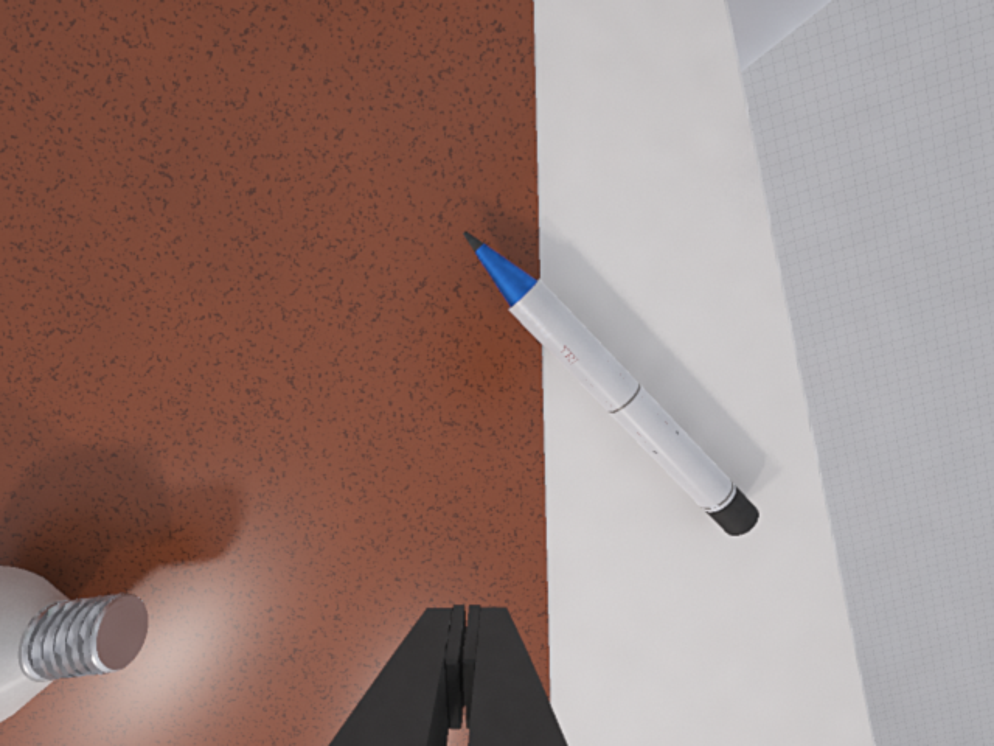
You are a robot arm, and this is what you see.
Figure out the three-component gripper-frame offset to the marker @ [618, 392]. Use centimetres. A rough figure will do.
right: 5, up: 3, forward: 8

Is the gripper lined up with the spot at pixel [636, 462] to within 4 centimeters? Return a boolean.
False

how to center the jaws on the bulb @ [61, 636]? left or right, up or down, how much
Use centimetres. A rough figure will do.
left: 14, down: 5

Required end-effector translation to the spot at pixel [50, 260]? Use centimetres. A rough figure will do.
left: 15, up: 8, forward: 9

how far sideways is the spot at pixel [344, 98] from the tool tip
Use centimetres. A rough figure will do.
left: 5

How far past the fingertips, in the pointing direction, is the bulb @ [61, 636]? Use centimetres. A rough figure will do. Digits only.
6

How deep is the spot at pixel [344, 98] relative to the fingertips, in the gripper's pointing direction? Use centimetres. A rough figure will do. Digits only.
9

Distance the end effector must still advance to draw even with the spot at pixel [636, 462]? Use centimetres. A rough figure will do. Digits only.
9

